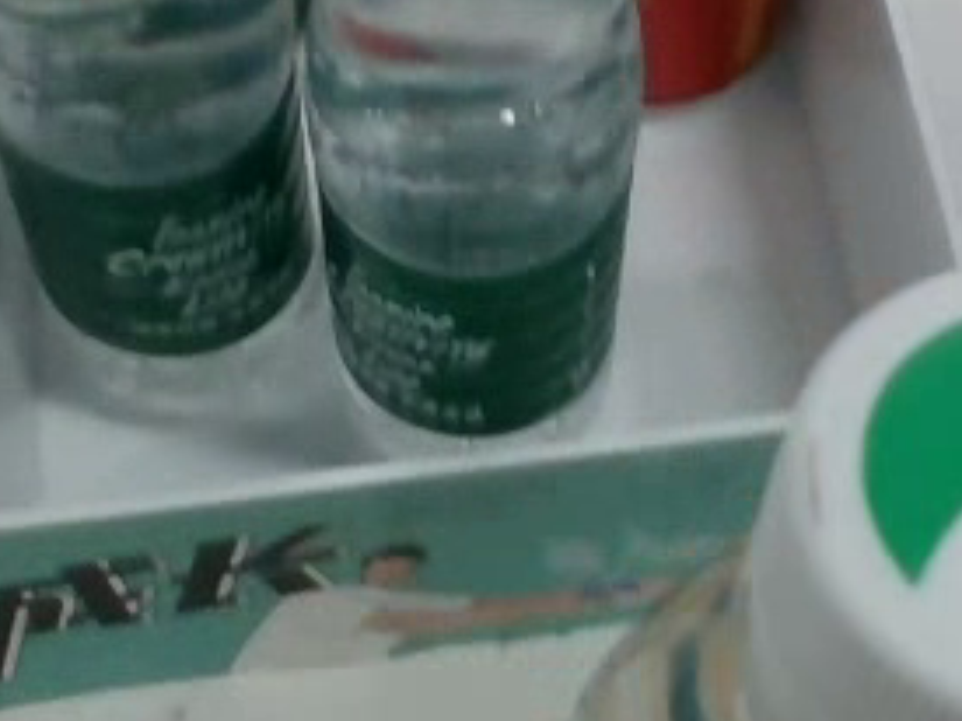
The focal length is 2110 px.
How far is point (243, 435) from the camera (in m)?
0.475
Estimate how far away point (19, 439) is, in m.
0.451
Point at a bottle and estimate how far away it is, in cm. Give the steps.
Location: (477, 54)
Edges: (313, 113), (638, 113)
Apparent size = 638 - 313 = 325 px
Real size ~ 5.7 cm
Depth = focal length * real size / apparent size = 2110 * 5.7 / 325 = 37.0 cm
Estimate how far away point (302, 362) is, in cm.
47.0
